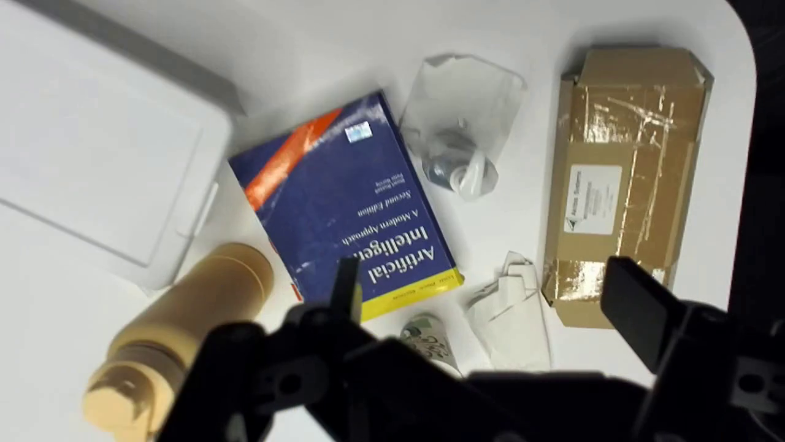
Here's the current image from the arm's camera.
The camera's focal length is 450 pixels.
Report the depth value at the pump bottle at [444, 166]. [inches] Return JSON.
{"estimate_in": 19}
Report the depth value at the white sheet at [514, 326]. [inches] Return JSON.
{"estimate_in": 23}
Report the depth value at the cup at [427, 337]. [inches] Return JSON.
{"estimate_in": 21}
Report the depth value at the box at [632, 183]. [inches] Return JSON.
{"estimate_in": 18}
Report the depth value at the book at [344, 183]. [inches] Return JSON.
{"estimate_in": 19}
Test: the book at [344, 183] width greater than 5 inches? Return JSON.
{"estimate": true}
